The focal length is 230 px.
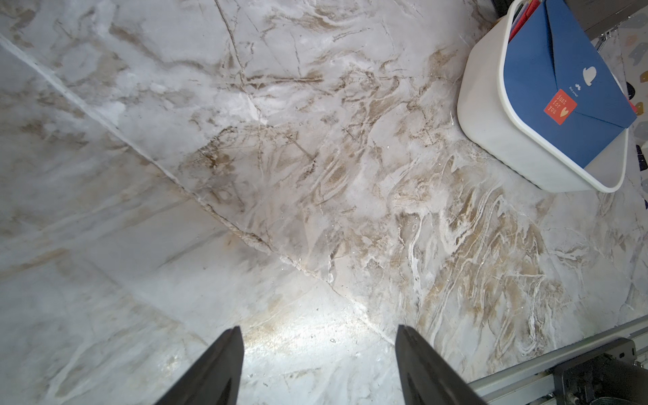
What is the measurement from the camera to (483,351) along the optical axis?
279 millimetres

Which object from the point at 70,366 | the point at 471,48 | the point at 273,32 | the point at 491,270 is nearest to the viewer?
the point at 70,366

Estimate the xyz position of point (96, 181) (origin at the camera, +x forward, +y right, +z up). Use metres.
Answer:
(0.172, -0.170, 0.020)

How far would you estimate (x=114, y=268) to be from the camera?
170 mm

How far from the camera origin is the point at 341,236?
0.759 feet

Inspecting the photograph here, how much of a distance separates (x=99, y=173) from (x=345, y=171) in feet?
0.68

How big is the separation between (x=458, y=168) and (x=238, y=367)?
0.31 metres

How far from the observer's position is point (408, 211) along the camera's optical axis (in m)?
0.26

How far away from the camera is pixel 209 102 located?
0.665 feet

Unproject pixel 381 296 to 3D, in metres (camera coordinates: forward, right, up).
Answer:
(0.240, 0.065, -0.087)

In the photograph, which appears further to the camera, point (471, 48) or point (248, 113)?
point (471, 48)

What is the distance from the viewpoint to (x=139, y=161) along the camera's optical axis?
182 millimetres

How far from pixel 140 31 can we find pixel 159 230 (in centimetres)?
15.8

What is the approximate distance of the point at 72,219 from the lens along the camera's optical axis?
16.5 cm

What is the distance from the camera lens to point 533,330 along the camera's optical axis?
1.018 feet

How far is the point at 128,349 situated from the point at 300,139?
21.3 centimetres

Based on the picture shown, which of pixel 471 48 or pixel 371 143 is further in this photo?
pixel 471 48
